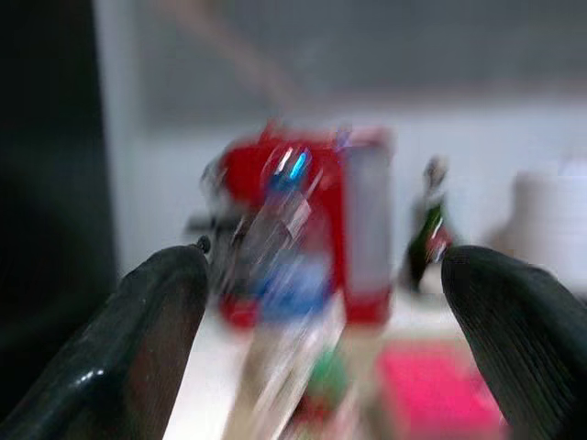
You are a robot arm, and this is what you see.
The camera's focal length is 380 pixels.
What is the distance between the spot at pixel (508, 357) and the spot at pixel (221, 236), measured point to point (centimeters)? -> Estimated: 52.7 cm.
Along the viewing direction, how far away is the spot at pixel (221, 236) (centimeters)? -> Close to 57.6 cm.
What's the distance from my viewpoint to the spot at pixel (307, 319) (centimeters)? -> About 28.4 cm.
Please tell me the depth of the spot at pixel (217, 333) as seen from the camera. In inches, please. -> I'd say 20.0 in.
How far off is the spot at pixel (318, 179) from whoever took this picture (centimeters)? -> Maybe 48.2 cm.
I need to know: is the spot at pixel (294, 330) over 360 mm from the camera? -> No
